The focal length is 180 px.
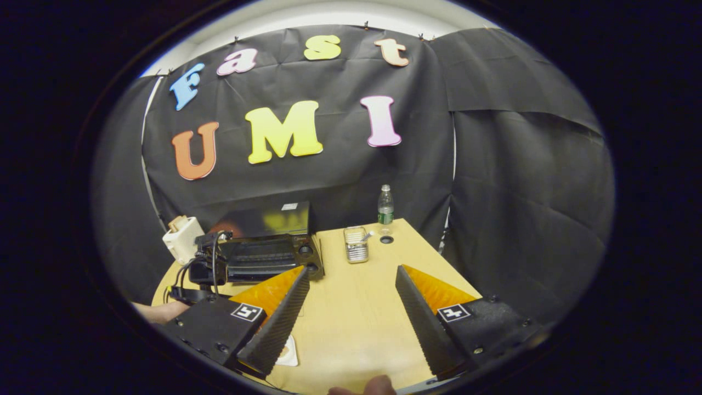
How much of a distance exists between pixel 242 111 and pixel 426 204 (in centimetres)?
111.8

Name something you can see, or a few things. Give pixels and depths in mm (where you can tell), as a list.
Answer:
- small metal basket [355,246]: 538 mm
- wooden table [356,307]: 368 mm
- water bottle [386,206]

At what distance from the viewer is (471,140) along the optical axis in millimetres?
728

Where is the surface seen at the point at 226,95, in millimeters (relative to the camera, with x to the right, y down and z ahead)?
(-631, -598, 539)

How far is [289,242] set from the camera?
0.405 m

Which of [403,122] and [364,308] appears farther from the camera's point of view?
[403,122]

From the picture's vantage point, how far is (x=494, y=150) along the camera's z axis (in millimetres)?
604

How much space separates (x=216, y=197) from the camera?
68.7cm

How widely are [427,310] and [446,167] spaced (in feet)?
3.264

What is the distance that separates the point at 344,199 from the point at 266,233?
478 mm

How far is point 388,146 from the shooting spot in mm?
797

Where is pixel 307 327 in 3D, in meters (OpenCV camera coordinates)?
(-0.107, 0.341, 0.303)

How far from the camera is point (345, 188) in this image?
81.6 centimetres

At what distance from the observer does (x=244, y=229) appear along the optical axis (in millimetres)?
423

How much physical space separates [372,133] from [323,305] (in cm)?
78.6

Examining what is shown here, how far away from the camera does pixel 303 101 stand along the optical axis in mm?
667

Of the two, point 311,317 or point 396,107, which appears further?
point 396,107

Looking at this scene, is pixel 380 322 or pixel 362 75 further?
pixel 362 75
